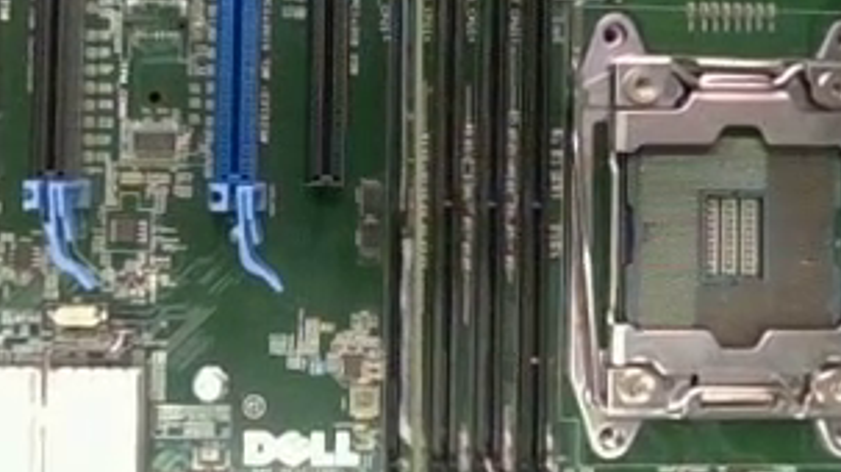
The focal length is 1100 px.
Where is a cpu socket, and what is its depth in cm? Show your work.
Position in the image: (739, 284)
Opposite edges: (739, 59), (739, 420)
Size in the image = 420 - 59 = 361 px
True size ≈ 8.4 cm
Depth = focal length × true size / size in the image = 1100 × 8.4 / 361 = 25.6 cm
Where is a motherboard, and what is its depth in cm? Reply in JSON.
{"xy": [392, 68], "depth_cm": 25.7}
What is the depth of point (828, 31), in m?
0.261
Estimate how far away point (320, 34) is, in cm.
25.5
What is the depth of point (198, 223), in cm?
25.4
